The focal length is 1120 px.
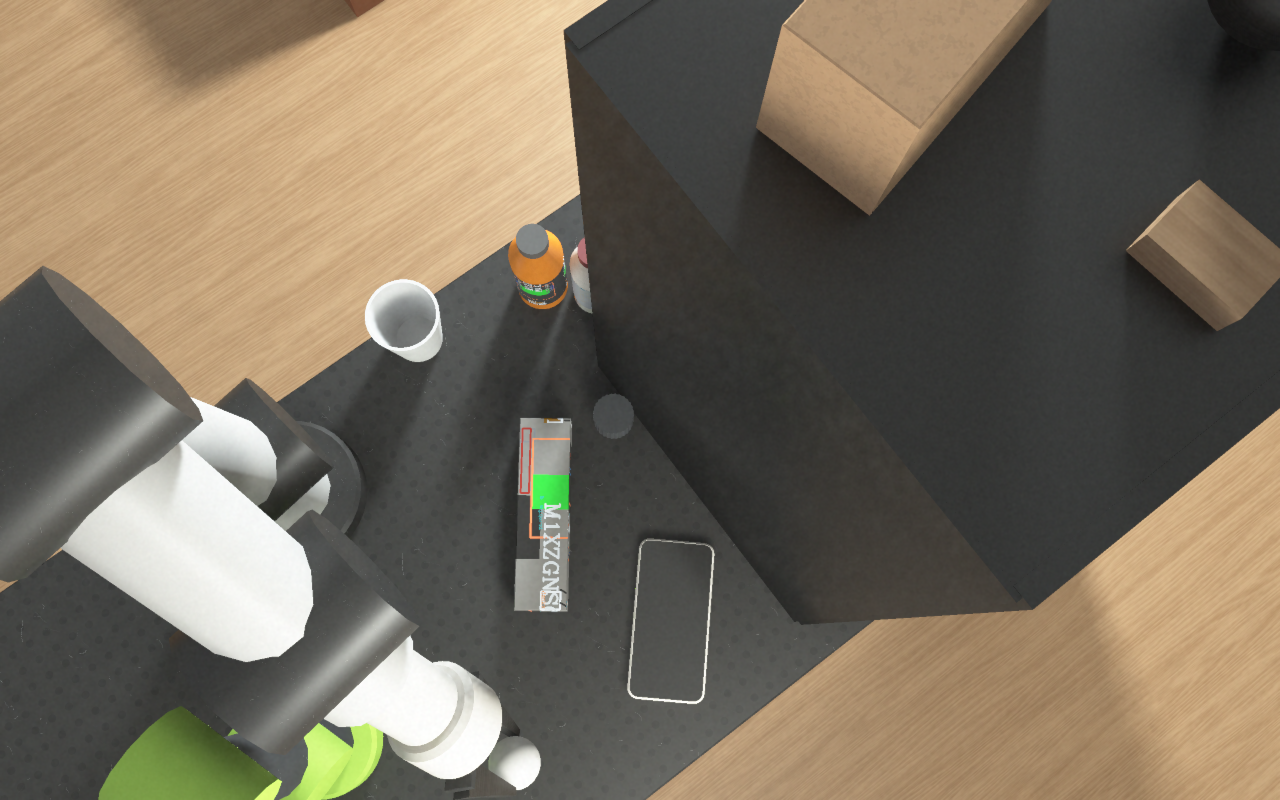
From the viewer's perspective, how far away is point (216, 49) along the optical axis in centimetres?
215.2

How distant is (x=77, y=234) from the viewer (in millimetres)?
2072

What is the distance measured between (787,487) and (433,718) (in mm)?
305

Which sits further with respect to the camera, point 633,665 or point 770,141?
point 633,665

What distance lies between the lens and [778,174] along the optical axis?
1.685 ft

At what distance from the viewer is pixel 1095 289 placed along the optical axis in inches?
19.84

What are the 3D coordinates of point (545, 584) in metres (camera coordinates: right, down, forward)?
(-0.090, 0.176, 1.068)

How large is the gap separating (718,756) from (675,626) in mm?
896

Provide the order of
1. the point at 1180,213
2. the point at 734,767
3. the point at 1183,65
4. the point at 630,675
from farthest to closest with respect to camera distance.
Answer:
1. the point at 734,767
2. the point at 630,675
3. the point at 1183,65
4. the point at 1180,213

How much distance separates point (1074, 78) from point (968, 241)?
0.098m

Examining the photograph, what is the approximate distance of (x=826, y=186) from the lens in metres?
0.513

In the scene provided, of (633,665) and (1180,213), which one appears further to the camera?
(633,665)

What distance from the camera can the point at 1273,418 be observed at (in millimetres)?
2028

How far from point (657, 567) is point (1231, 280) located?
0.697 metres

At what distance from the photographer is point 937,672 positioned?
192.7cm

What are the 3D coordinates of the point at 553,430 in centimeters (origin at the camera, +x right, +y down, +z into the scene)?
(-8.5, 3.0, 109.9)

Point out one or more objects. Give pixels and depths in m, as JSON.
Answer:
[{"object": "ball", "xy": [515, 761], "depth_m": 0.904}, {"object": "cup", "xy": [405, 320], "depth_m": 1.153}]

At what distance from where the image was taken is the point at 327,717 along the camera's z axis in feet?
2.433
